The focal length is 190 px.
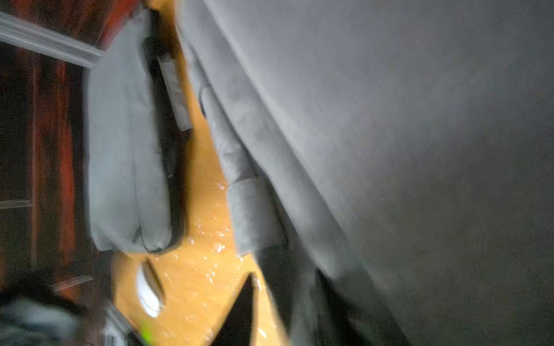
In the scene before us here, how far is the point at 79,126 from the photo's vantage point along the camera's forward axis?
1.998 feet

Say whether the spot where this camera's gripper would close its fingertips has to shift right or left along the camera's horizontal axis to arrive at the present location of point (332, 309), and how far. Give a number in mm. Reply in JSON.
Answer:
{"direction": "right", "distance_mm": 20}

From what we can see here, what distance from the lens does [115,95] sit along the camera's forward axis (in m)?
0.355

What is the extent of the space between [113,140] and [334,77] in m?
0.434

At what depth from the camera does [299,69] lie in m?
0.074

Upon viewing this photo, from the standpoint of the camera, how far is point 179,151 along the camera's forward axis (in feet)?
0.991

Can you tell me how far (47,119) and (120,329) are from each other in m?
0.599

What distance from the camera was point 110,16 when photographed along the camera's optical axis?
50.6 cm

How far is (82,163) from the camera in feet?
2.009

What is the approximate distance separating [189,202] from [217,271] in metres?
0.111

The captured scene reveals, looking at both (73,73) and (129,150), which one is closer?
(129,150)

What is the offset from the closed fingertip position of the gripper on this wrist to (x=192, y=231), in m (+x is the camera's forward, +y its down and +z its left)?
(0.215, 0.038, 0.133)

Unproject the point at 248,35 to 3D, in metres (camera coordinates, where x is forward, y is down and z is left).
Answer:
(0.085, -0.056, 0.012)

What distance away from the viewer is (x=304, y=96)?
7.4 centimetres

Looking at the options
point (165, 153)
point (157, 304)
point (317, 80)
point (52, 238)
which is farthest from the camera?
point (52, 238)

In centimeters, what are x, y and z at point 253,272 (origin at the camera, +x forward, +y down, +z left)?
(23.0, 11.0, 2.6)

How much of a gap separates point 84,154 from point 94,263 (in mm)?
329

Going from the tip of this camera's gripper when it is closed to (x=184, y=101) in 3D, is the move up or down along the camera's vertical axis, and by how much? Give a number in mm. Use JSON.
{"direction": "up", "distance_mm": 156}

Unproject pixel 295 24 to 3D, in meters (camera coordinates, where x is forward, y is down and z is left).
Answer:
(0.076, -0.054, -0.008)

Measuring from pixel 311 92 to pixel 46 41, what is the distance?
0.878 metres

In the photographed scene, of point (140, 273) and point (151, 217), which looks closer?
point (151, 217)

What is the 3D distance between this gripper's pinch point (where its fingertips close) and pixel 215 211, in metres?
0.195

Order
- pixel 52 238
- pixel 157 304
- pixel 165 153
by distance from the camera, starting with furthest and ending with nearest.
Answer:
pixel 52 238
pixel 157 304
pixel 165 153

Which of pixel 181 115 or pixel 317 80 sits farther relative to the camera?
pixel 181 115

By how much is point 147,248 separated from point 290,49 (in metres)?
0.358

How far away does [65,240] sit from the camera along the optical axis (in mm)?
579

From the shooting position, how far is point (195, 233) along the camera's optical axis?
306 millimetres
